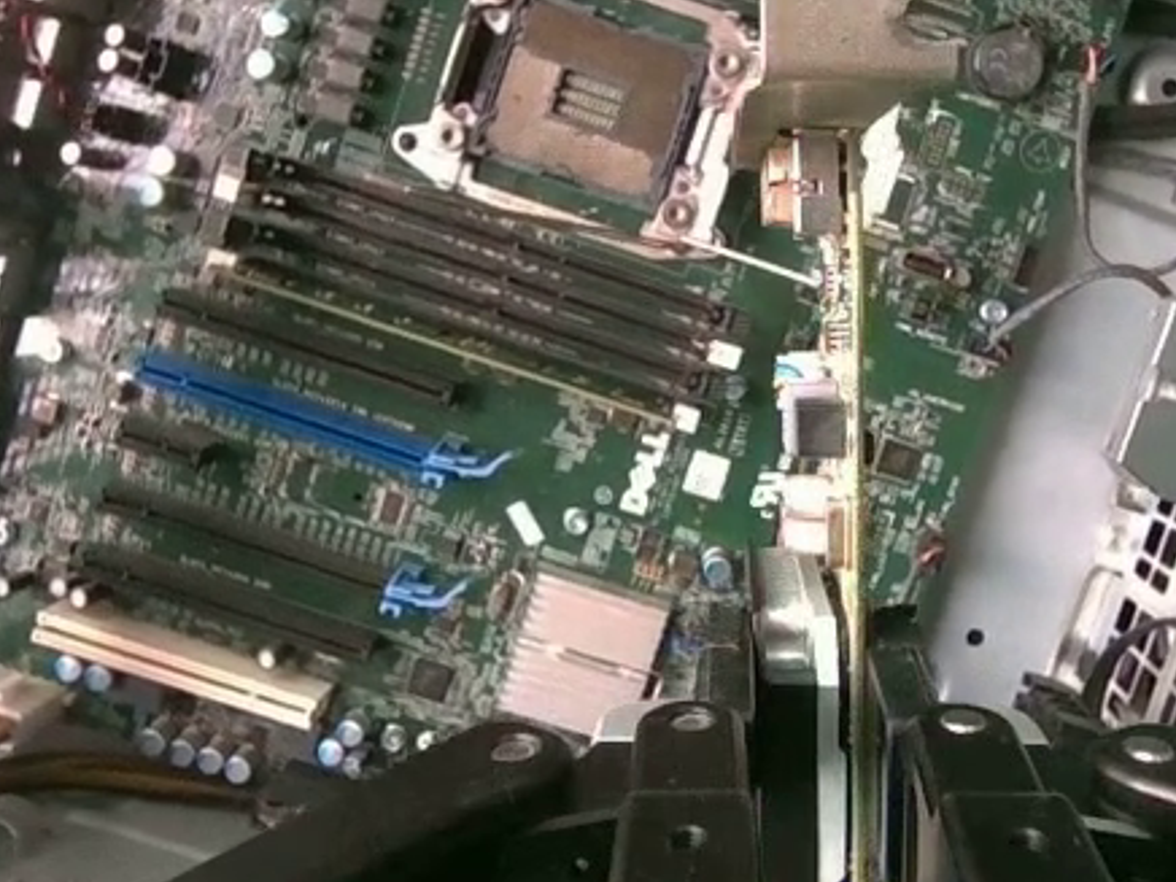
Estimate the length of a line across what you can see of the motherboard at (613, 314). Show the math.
Physical size ~ 28.8 cm
Edge pixels: (66, 187), (999, 405)
Size in pixels = sqrt((999 - 66)**2 + (405 - 187)**2) = 958 px
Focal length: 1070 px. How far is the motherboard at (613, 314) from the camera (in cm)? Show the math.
Depth = focal length * physical size / size in pixels = 1070 * 28.8 / 958 = 32.2 cm
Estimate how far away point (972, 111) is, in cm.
31.8
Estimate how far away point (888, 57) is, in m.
0.125
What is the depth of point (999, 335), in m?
0.291
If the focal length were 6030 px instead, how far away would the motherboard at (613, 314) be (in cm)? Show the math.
Depth = focal length * physical size / size in pixels = 6030 * 28.8 / 958 = 181.3 cm
